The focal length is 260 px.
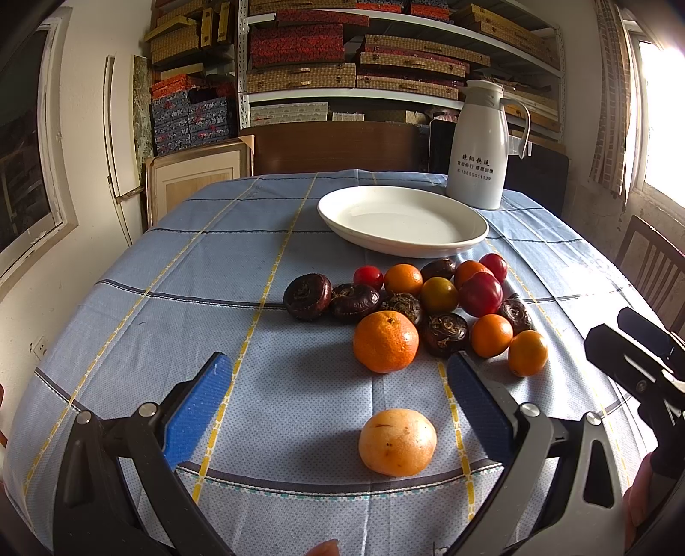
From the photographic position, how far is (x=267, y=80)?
37.60 inches

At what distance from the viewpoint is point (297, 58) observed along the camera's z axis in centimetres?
85.1

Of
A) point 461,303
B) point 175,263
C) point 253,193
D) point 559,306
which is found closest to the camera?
point 461,303

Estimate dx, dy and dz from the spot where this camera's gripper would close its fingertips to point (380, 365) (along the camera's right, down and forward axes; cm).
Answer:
(2.8, 2.1, 3.8)

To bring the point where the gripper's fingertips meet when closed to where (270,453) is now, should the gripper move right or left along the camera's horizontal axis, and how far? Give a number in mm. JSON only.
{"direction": "left", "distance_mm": 41}

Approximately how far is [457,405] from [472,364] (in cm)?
8.6

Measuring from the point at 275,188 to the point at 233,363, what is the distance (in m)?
0.49

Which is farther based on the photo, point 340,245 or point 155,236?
point 155,236

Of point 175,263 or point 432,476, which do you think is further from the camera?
point 175,263

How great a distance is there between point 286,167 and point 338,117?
363 millimetres

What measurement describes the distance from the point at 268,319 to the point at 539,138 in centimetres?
173.2

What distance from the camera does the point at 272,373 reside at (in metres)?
0.18

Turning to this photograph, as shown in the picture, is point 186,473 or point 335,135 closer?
point 186,473

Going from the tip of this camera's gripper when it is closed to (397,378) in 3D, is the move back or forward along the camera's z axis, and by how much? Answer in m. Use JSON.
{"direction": "forward", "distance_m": 0.051}

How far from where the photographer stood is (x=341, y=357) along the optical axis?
197 mm

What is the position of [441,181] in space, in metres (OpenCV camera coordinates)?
(0.289, -0.284, 0.665)

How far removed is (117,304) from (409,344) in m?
0.32

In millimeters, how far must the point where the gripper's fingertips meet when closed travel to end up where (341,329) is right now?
92

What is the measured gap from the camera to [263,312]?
239mm

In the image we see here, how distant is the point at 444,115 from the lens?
1115mm

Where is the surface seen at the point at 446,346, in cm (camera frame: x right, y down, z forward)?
(8.2, 4.9, 18.6)

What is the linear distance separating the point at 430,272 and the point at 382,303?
0.06 meters

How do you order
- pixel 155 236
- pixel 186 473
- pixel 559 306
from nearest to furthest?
pixel 186 473, pixel 559 306, pixel 155 236

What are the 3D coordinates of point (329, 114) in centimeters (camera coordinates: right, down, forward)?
(-4.9, -84.8, 114.1)

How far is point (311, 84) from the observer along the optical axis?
38.62 inches

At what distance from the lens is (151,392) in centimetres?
15.4

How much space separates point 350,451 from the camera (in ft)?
0.44
